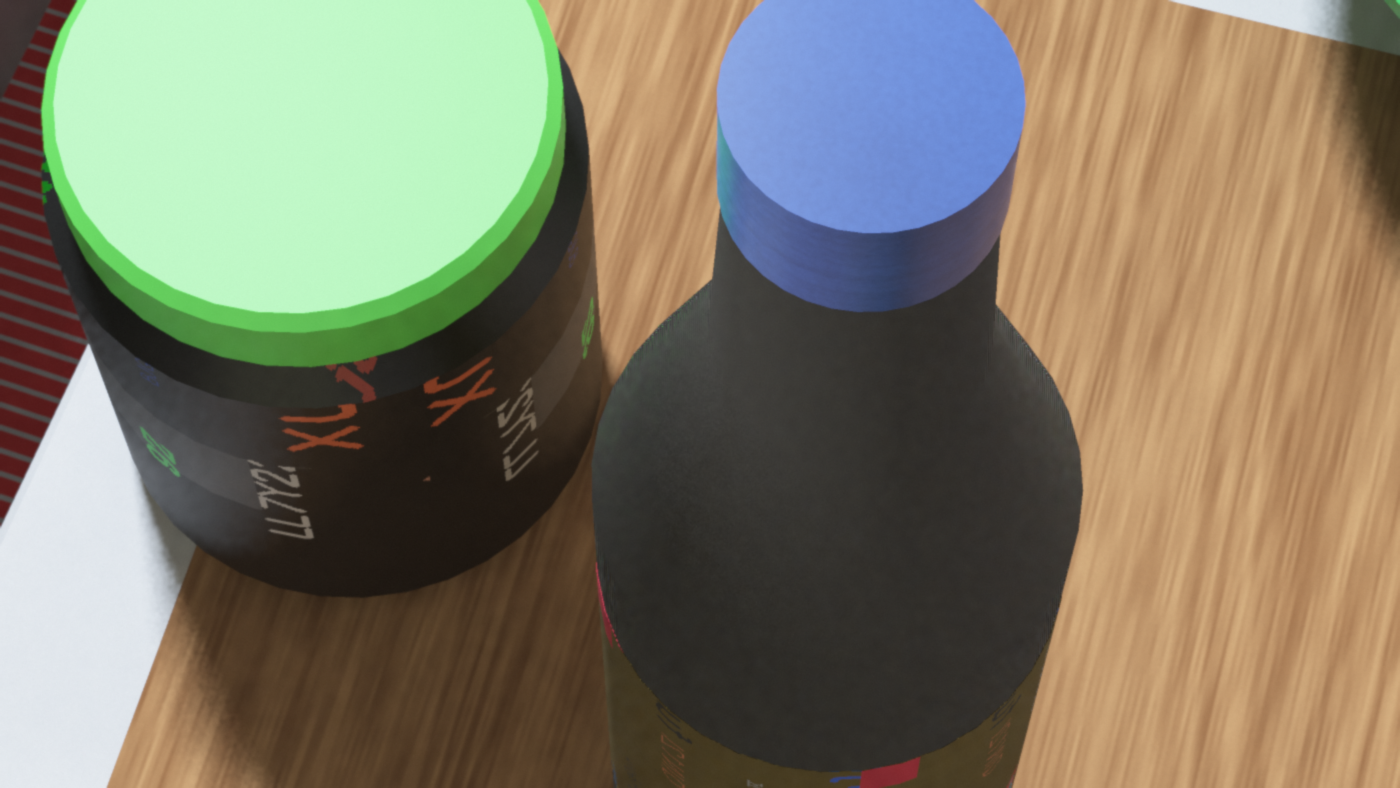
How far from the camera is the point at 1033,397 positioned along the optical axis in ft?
1.300

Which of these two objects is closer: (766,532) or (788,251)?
(788,251)

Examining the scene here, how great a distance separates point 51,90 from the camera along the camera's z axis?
1.588 ft

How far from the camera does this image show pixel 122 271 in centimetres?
47.3

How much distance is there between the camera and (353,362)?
1.583 ft

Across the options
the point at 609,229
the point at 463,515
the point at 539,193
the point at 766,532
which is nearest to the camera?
the point at 766,532

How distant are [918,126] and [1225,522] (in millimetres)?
246

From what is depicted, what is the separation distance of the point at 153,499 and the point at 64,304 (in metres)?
0.711

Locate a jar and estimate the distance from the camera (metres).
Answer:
[331,273], 0.471 metres

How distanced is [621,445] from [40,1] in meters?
0.943

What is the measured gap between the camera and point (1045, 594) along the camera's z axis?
0.408 m

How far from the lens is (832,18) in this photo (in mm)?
335

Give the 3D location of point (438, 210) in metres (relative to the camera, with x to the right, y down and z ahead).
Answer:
(-0.036, -0.026, 0.475)

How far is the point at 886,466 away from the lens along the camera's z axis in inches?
14.74

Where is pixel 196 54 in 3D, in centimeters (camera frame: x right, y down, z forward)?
(-7.2, -4.8, 48.6)

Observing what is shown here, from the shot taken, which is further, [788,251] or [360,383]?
[360,383]

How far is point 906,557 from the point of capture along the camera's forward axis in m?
0.386
